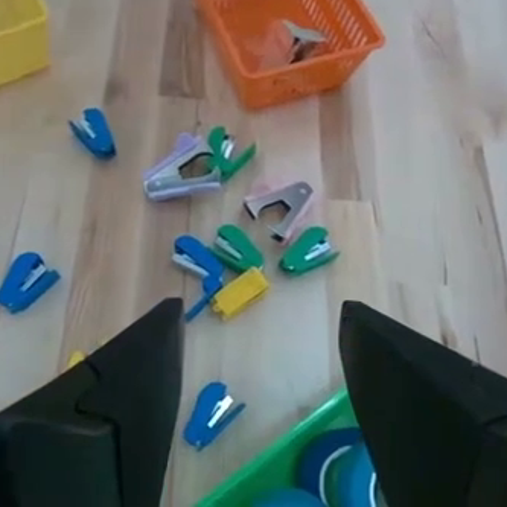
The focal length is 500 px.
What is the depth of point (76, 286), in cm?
33.5
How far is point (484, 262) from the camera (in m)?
0.355
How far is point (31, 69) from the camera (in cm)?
39.6
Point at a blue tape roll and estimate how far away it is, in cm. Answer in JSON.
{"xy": [332, 443], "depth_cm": 27.9}
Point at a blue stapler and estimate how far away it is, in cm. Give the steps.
Position in the image: (28, 280)
Edges: (1, 305), (43, 263)
Span in pixels = sqrt((43 - 1)^2 + (305 - 263)^2) = 59 px
Real span: about 3.7 cm
Distance from the camera = focal length * real span / span in pixels = 500 * 3.7 / 59 = 31.4 cm
